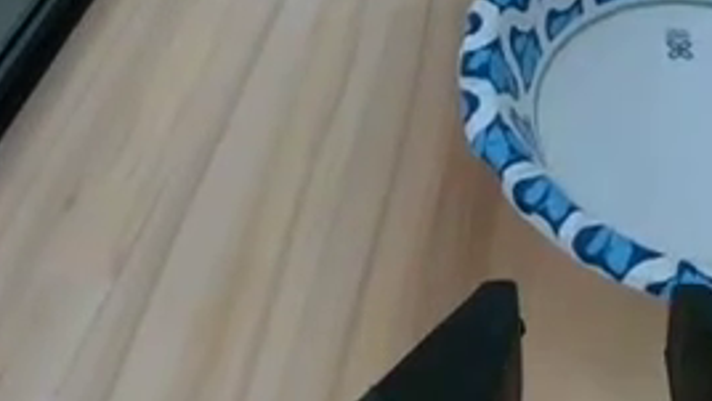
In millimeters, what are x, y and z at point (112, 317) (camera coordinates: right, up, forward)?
(-98, -49, 390)

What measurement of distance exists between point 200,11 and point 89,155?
0.114 meters

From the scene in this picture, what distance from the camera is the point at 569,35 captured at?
335 millimetres

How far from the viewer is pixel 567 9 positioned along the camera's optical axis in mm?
335

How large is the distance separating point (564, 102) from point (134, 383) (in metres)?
0.202

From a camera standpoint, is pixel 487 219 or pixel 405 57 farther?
pixel 405 57

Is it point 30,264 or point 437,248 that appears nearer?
point 437,248

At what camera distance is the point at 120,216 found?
1.415ft

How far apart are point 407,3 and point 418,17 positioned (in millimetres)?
15

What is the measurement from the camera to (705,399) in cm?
8.5

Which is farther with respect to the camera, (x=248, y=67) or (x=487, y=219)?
(x=248, y=67)

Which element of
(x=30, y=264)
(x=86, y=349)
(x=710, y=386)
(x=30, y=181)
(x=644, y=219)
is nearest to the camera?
(x=710, y=386)

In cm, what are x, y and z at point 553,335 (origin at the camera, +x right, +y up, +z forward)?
(7.3, -5.0, 31.0)

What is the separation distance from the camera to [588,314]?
310 millimetres

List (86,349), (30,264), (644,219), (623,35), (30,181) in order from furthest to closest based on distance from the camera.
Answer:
1. (30,181)
2. (30,264)
3. (86,349)
4. (623,35)
5. (644,219)

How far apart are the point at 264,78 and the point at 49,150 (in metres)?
0.116

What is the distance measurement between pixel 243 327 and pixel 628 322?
0.506 ft

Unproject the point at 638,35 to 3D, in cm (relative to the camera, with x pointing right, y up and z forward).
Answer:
(11.5, 6.7, 33.6)

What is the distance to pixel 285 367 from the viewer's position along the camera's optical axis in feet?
1.125

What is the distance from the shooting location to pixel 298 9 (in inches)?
19.64

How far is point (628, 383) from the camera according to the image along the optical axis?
287 millimetres

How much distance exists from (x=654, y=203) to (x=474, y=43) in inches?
3.44

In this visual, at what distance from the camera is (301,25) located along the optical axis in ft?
1.601
